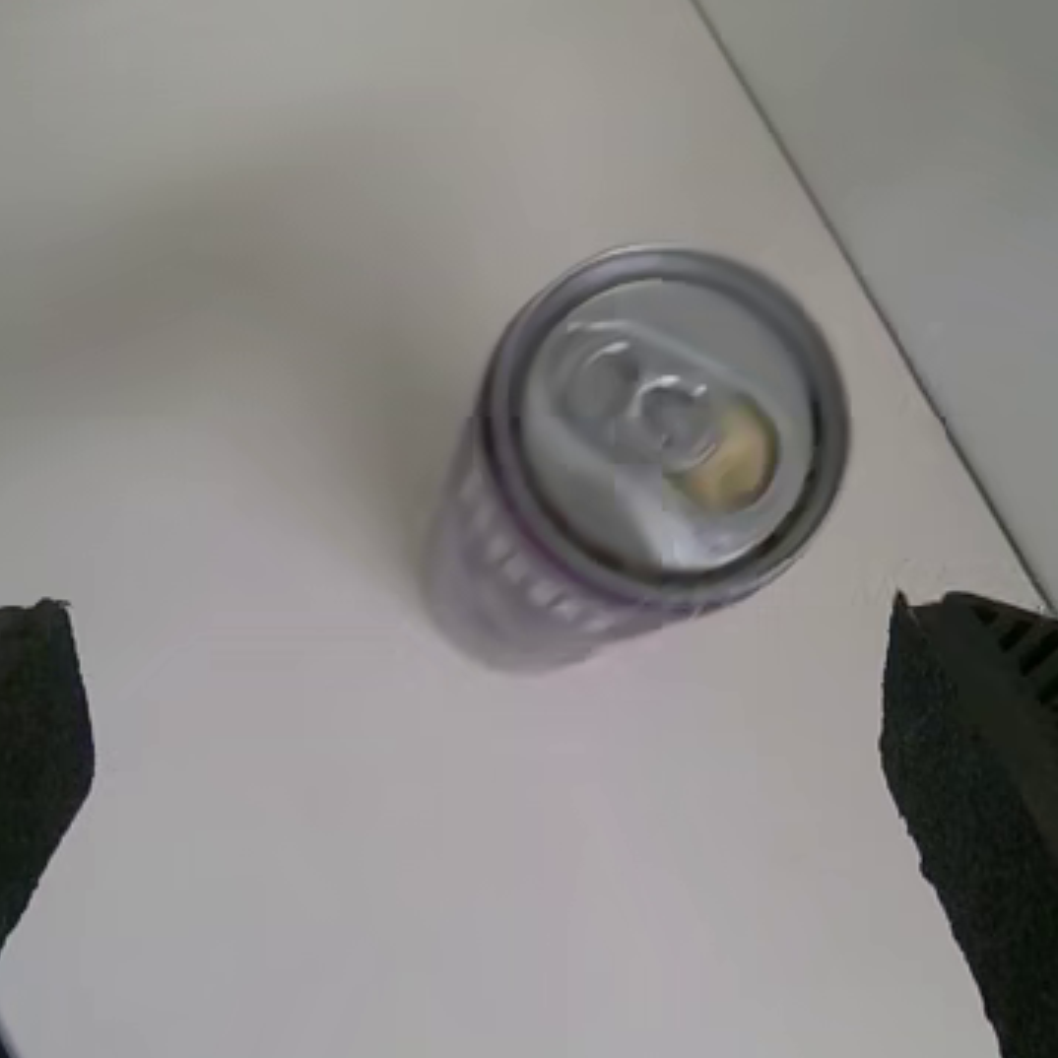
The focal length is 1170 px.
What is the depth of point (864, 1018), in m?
0.31
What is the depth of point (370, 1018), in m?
0.29
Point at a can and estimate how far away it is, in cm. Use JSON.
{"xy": [657, 438], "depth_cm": 17.3}
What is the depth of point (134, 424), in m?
0.30
